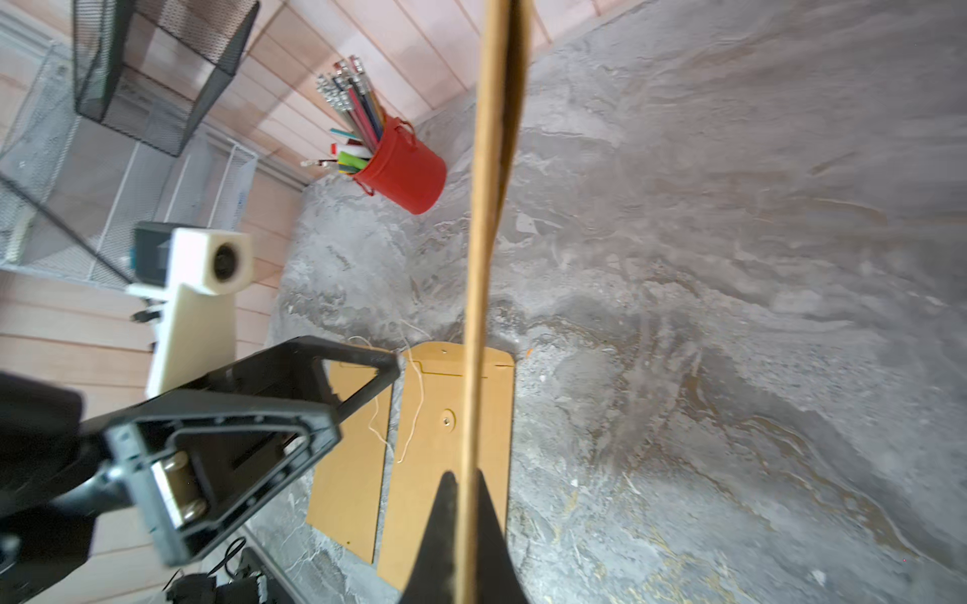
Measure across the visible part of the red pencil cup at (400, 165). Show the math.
True span ≈ 10.9 cm
Edge pixels: (375, 150), (442, 190)
Span in pixels = √((442 - 375)² + (190 - 150)²) = 78 px
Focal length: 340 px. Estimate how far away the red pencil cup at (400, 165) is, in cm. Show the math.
Depth = focal length × true span / span in pixels = 340 × 10.9 / 78 = 47.5 cm
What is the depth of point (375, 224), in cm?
61.1
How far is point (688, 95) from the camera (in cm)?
30.7
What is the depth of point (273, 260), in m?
0.842
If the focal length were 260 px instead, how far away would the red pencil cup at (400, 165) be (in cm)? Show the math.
Depth = focal length × true span / span in pixels = 260 × 10.9 / 78 = 36.3 cm
